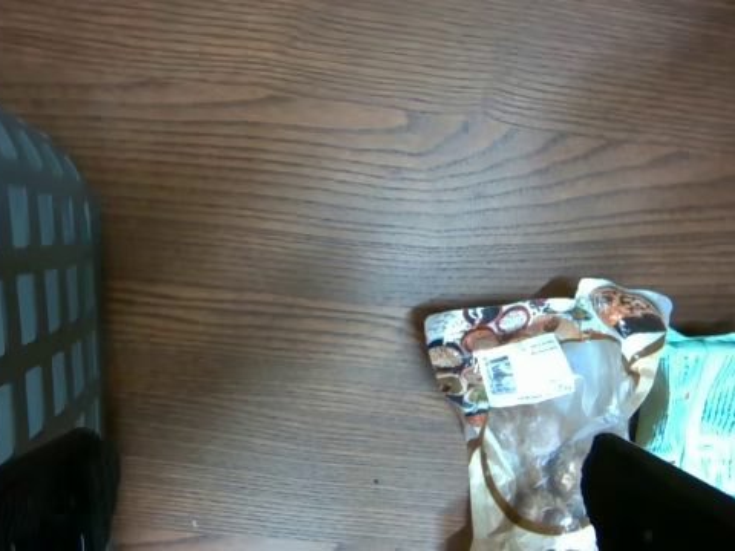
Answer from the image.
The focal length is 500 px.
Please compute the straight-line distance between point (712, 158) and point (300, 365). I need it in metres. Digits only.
0.302
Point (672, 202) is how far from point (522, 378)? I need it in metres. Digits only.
0.161
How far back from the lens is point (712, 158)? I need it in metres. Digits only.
0.334
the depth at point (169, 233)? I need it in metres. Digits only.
0.305
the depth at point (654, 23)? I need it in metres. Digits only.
0.323
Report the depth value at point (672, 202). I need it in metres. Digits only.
0.333
